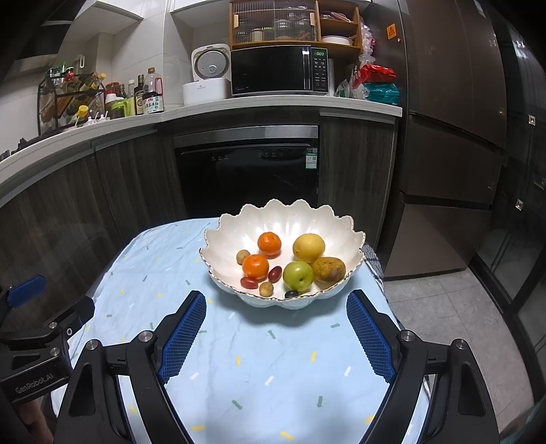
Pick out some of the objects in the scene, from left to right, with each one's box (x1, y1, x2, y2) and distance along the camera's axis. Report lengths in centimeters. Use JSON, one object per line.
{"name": "soy sauce bottle", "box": [134, 74, 144, 115], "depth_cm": 65.3}
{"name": "soy sauce bottle", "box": [143, 67, 164, 114], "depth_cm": 65.2}
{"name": "white rice cooker", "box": [182, 44, 231, 106], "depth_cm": 90.6}
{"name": "white scalloped bowl", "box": [200, 199, 365, 309], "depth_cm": 43.2}
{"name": "black microwave", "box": [231, 45, 328, 96], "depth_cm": 72.3}
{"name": "red grape", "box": [240, 277, 258, 289], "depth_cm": 33.5}
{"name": "red grape", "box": [268, 266, 282, 283], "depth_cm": 34.6}
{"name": "green apple", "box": [283, 261, 314, 293], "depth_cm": 30.9}
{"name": "yellow pear", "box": [292, 233, 325, 263], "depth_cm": 35.7}
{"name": "red plastic bag", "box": [353, 64, 396, 88], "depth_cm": 57.4}

